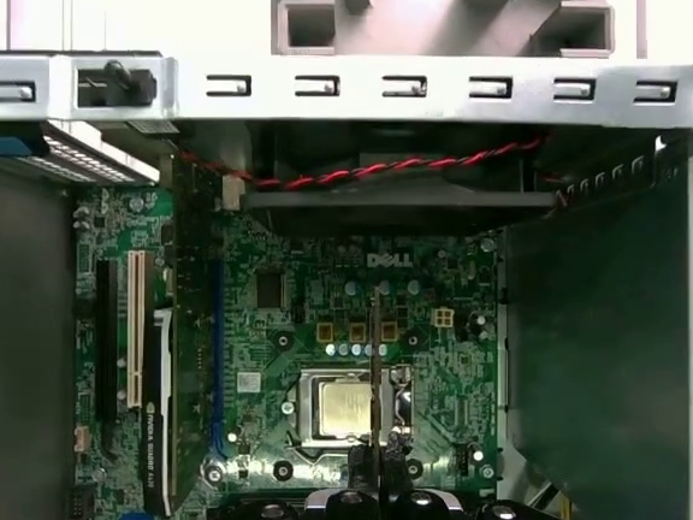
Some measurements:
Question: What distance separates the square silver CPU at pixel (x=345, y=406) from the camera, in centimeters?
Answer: About 26.7 cm.

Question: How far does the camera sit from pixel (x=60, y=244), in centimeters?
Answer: It's roughly 26.3 cm from the lens.

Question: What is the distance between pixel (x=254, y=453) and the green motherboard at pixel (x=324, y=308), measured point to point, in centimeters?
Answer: Best guess: 9.2 cm.

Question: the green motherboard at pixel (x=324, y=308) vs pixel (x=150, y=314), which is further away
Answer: The green motherboard at pixel (x=324, y=308), I'd say.

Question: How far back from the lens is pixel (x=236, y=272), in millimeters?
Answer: 275 mm from the camera.

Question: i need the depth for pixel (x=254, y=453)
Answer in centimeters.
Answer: I'd estimate 27.0 cm.

